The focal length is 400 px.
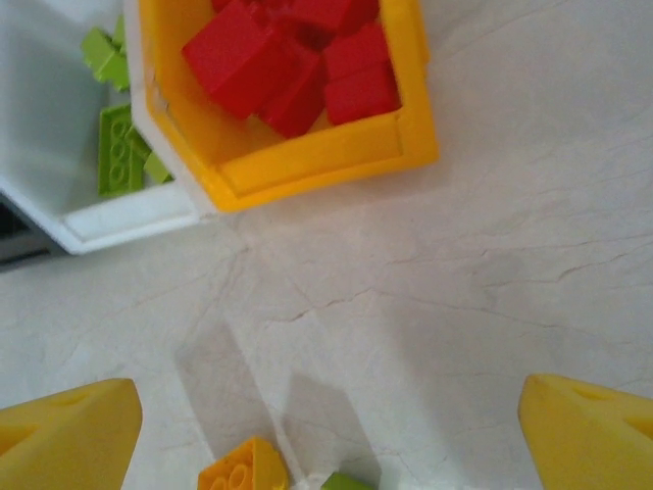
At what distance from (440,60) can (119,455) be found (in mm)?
219

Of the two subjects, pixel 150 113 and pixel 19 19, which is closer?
pixel 150 113

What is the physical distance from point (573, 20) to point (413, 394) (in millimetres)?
198

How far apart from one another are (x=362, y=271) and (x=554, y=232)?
0.095 m

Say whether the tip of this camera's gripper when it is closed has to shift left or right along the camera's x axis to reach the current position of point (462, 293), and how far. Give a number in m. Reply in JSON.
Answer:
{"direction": "right", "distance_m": 0.069}

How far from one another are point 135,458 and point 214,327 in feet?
0.373

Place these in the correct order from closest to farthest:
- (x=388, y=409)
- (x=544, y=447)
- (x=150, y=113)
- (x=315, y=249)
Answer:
(x=544, y=447), (x=150, y=113), (x=388, y=409), (x=315, y=249)

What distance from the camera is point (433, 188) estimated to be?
0.209m

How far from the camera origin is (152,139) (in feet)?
0.627

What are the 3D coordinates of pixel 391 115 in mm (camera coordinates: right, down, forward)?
(30, -57, 174)

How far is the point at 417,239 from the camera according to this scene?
0.210m

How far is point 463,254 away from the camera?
201mm

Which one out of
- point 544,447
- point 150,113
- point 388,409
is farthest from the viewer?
point 388,409

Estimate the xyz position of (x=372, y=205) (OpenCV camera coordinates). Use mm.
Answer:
(28, -22, 221)

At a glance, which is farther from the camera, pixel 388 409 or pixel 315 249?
pixel 315 249

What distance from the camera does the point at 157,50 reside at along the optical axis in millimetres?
184

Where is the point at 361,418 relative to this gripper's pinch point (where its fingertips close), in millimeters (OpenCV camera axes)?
(20, 57, 122)

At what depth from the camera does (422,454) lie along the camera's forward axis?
20.1 cm

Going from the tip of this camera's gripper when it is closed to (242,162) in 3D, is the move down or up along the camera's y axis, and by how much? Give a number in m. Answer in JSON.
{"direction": "up", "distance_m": 0.077}

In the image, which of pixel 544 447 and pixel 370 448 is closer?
pixel 544 447

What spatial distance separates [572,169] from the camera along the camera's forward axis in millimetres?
185

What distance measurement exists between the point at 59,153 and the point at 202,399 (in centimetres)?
18.4

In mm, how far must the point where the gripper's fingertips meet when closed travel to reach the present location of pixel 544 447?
47

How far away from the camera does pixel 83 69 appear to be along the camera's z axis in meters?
0.288

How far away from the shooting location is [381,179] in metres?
0.220

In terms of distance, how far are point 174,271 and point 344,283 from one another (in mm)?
122

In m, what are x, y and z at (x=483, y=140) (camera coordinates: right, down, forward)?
(0.081, -0.053, 0.201)
